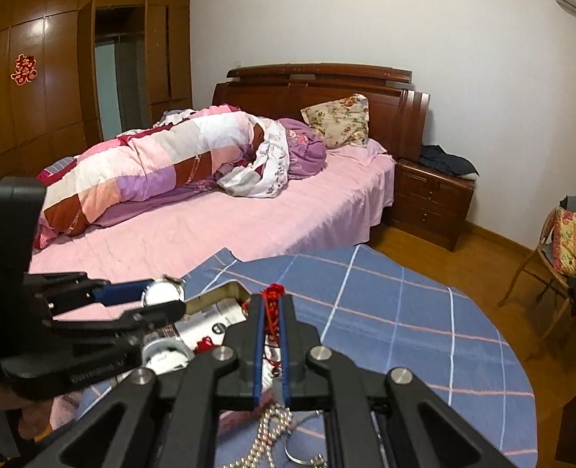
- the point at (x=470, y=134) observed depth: 1427 mm.
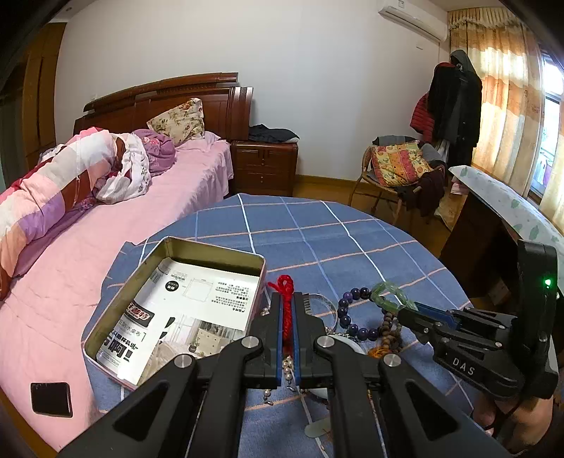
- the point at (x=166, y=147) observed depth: 1004 mm.
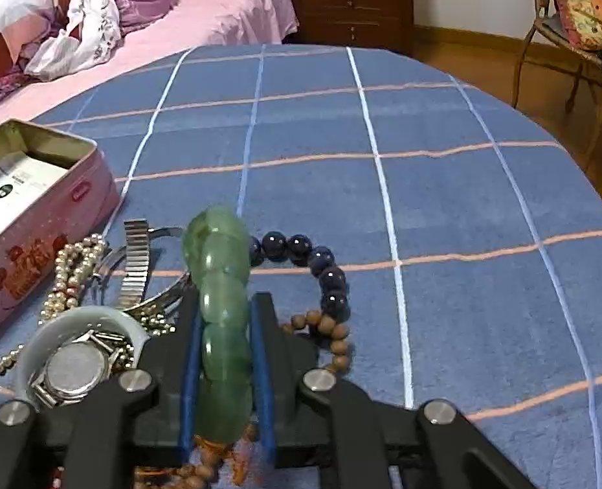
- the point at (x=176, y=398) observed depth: 75 mm.
